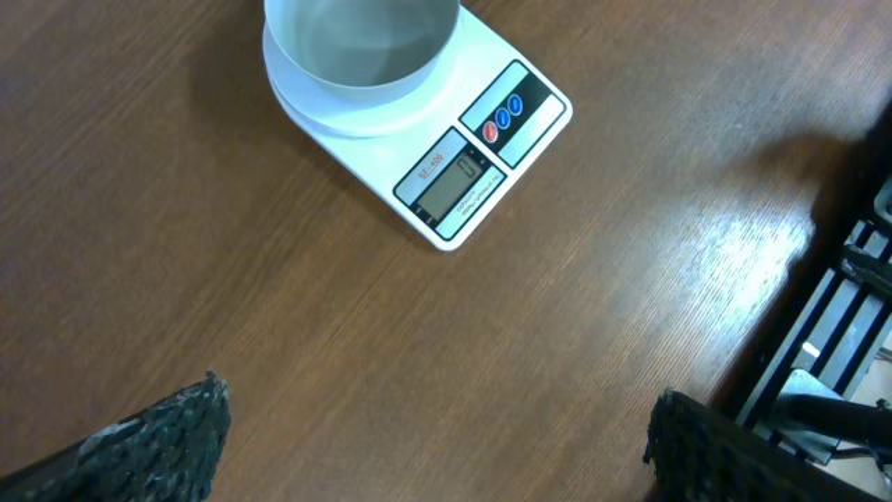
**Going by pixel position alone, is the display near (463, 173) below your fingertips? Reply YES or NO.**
NO.

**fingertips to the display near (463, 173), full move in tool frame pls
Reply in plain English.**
Shift 1.3cm right, 2.2cm down and 25.2cm forward.

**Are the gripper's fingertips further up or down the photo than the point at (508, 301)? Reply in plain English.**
The gripper's fingertips are further down in the photo.

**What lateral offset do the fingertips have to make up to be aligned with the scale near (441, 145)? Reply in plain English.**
It's 0.4cm left.

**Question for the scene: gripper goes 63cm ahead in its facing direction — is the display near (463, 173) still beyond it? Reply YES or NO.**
NO

